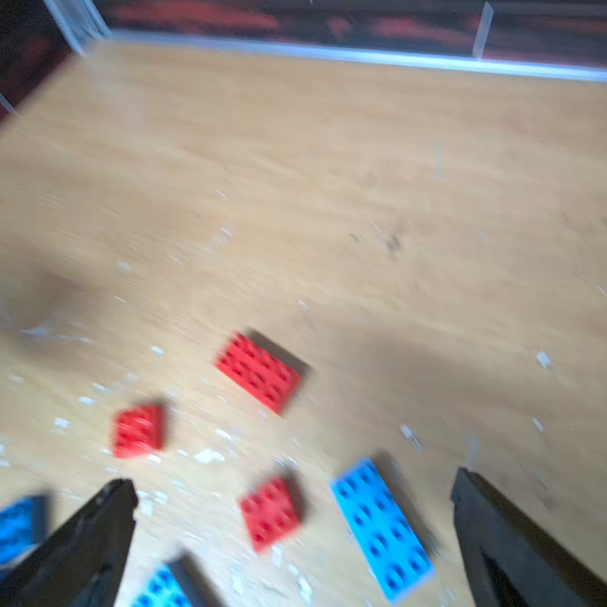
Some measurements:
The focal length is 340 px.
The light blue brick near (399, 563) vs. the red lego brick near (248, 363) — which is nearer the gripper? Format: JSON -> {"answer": "light blue brick"}
